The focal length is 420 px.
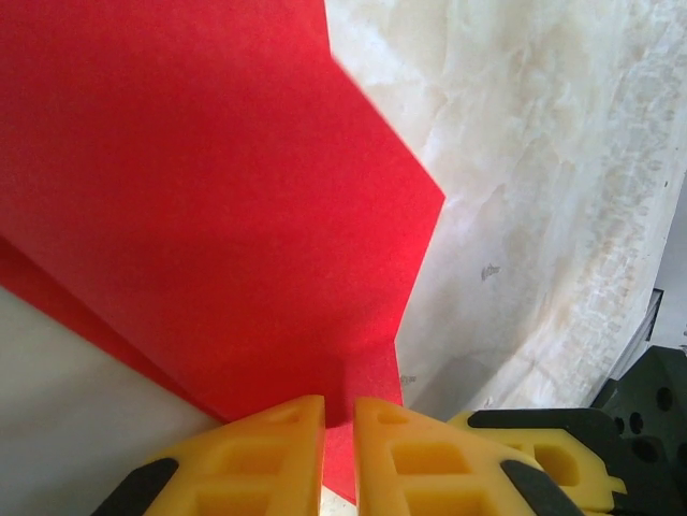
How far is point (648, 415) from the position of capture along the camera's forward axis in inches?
4.38

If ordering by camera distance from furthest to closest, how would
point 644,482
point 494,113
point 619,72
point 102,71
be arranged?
1. point 619,72
2. point 494,113
3. point 644,482
4. point 102,71

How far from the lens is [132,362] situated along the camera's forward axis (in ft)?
0.21

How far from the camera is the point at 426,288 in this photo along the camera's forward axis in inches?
4.87

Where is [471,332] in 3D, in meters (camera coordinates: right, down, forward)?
(0.049, 0.026, 0.154)

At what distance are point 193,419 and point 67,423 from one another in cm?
2.1

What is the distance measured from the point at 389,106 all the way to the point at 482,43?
4.1cm

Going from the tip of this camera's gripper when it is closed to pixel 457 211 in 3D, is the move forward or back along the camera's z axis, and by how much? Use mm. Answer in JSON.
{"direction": "forward", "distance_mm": 31}

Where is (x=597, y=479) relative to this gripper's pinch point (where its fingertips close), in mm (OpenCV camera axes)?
(58, 15, 1)

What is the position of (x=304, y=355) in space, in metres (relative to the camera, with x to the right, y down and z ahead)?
(-0.007, 0.019, 0.088)

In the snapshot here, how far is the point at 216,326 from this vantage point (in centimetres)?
7.3

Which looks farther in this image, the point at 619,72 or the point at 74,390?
the point at 619,72

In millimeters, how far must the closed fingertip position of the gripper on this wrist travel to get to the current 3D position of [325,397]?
5

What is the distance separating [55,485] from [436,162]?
0.10m

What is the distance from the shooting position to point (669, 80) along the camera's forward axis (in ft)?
0.90

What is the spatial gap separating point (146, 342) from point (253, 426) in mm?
24

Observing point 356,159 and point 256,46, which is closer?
point 256,46

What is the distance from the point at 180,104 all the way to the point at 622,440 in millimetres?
119

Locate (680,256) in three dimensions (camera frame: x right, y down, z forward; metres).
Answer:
(0.431, -0.007, 0.524)

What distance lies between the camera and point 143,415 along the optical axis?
2.74 inches

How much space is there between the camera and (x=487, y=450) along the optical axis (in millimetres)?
67

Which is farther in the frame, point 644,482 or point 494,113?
point 494,113

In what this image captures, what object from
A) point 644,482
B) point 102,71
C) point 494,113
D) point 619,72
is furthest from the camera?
point 619,72

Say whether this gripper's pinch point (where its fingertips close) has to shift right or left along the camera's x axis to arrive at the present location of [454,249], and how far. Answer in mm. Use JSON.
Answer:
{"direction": "right", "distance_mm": 35}

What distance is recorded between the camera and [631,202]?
0.949 feet

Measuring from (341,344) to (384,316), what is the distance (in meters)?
0.01

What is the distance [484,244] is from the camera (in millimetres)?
143
